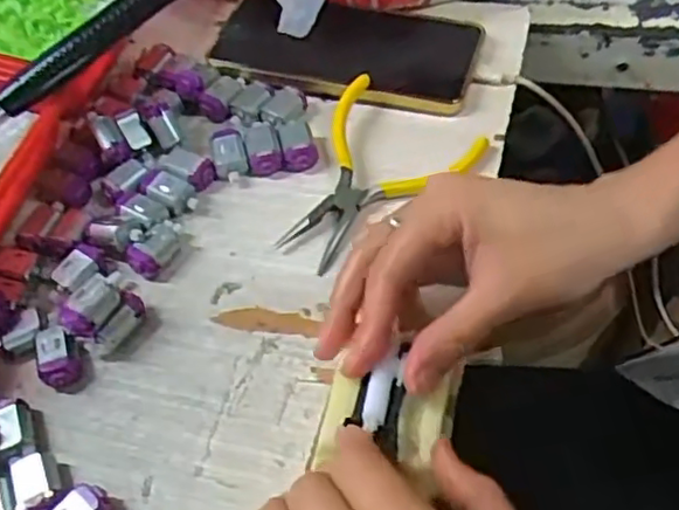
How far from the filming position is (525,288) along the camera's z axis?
0.296 metres

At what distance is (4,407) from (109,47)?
201mm

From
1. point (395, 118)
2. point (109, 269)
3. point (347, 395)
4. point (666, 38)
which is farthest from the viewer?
point (666, 38)

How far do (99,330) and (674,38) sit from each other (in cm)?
40.4

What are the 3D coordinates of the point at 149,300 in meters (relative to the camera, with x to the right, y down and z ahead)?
(-0.097, 0.023, 0.374)

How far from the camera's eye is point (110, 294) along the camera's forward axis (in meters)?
0.348

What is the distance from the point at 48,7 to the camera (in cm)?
50.2

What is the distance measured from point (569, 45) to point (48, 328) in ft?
1.242

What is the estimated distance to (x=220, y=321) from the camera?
0.366m

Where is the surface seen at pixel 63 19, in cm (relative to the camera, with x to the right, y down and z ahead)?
(-19.1, -16.3, 50.6)

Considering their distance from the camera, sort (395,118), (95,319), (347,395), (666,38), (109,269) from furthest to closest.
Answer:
1. (666,38)
2. (395,118)
3. (109,269)
4. (95,319)
5. (347,395)

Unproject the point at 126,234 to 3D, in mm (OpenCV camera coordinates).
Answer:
(-110, -11, 379)

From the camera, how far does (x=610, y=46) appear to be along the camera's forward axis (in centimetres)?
50.1

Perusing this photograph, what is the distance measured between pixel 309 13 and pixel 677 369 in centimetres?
30.0

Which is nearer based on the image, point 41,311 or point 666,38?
point 41,311

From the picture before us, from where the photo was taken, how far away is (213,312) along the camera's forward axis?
1.213ft

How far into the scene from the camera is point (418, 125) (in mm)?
436

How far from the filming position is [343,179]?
407 millimetres

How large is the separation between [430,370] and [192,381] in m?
0.119

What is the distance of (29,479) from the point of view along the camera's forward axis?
1.015 ft

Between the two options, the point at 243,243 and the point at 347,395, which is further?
the point at 243,243

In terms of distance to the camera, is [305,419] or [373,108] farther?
[373,108]
